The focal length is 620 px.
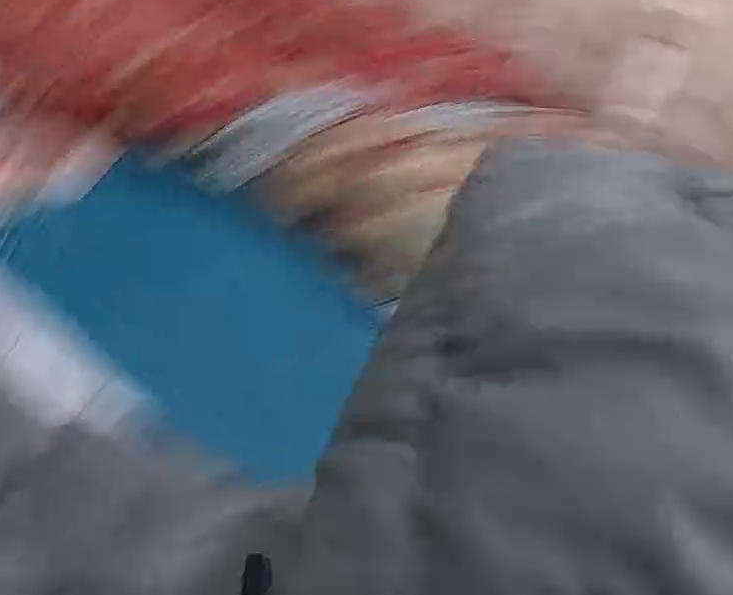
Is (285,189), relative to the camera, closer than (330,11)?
Yes

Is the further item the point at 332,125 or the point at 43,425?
the point at 332,125

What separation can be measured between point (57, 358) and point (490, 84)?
32.44 inches

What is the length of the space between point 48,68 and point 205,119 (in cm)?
23.2

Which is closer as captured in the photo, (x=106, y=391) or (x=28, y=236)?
(x=106, y=391)

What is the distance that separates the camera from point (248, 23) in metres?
0.881

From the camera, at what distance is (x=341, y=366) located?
19.31 inches

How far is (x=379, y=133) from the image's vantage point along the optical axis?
0.613 metres

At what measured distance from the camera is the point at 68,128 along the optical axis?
25.93 inches

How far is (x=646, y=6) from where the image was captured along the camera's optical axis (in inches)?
36.31

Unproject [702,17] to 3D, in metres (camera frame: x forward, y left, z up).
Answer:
(0.885, -0.589, 0.514)

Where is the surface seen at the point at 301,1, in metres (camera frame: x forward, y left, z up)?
(0.922, 0.090, 0.488)

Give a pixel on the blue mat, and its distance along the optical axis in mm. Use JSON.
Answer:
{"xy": [189, 329], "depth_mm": 457}

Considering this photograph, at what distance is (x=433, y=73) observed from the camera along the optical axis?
36.72 inches

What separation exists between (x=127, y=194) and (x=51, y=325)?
246 millimetres

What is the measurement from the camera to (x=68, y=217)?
21.21 inches

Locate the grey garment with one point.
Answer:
[640,389]

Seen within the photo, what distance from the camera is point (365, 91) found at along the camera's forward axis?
30.88 inches

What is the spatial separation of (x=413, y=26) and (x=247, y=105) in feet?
1.716
